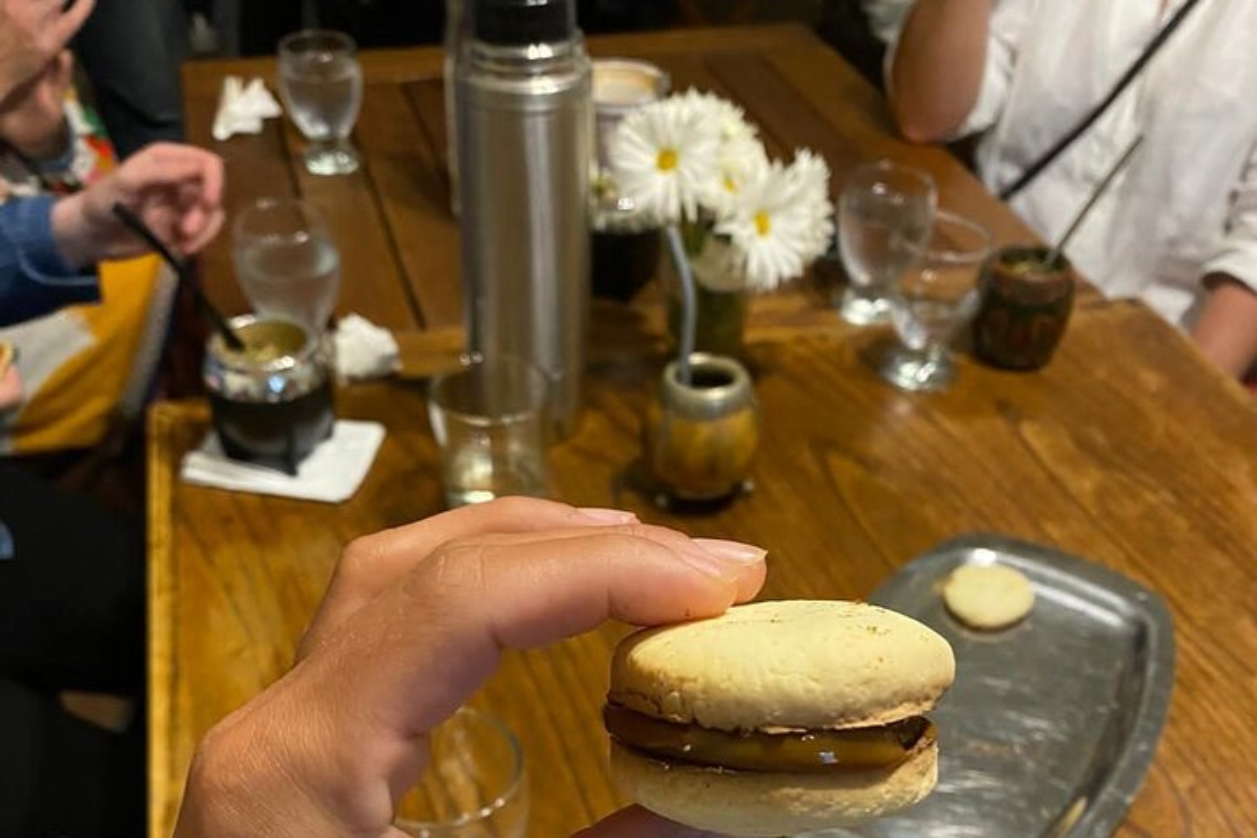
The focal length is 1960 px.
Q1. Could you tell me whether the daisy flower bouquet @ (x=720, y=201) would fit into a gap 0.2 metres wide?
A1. Yes

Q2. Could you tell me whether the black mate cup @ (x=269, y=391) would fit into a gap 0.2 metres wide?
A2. Yes

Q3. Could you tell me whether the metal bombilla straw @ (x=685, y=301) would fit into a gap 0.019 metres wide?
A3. Yes

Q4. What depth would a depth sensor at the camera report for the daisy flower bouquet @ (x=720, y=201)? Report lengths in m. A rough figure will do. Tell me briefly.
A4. The daisy flower bouquet @ (x=720, y=201) sits about 1.3 metres away.

